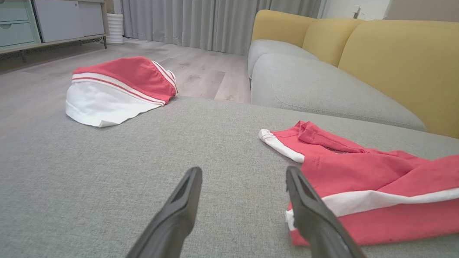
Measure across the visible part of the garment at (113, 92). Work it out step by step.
True size: about 19.8 cm
Edges: (65, 103), (175, 78)
Apparent size = sqrt((175 - 65)^2 + (103 - 78)^2) = 113 px
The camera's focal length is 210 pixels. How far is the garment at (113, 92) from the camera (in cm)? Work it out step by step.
Depth = focal length * true size / apparent size = 210 * 19.8 / 113 = 36.8 cm
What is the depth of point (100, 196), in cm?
20.4
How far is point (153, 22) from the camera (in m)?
3.307
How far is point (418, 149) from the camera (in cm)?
37.8
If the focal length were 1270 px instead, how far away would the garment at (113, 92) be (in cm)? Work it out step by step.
Depth = focal length * true size / apparent size = 1270 * 19.8 / 113 = 222.5 cm
